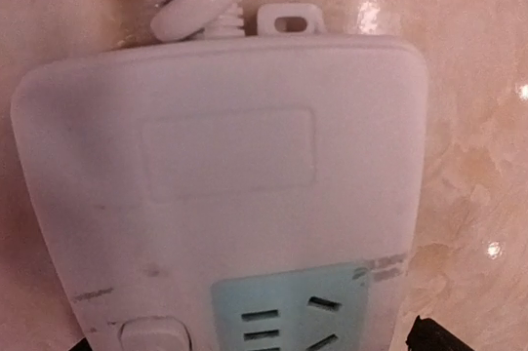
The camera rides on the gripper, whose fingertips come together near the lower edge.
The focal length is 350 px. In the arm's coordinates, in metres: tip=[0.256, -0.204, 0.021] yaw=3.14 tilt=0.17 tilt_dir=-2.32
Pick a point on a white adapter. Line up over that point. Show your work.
White adapter: pixel (223, 186)
Where the gripper would land: (265, 345)
Offset right in the image ~ -0.008 m
Offset up in the image ~ 0.058 m
Image right, in the arm's axes = (cos(yaw), sin(yaw)) = (cos(3.14), sin(3.14)) = (-1.000, 0.002)
Image up, in the arm's axes = (-sin(yaw), cos(yaw)) = (-0.002, -1.000)
Move = offset right * image right + offset up * image up = -0.008 * (-1.000, 0.002) + 0.058 * (-0.002, -1.000) = (0.008, -0.058) m
Target = tip + move = (0.256, -0.204) + (0.008, -0.058) = (0.264, -0.262) m
Length of the move = sqrt(0.008**2 + (-0.058)**2) = 0.059 m
Already lined up (within 0.02 m)? 0.059 >= 0.02, so no
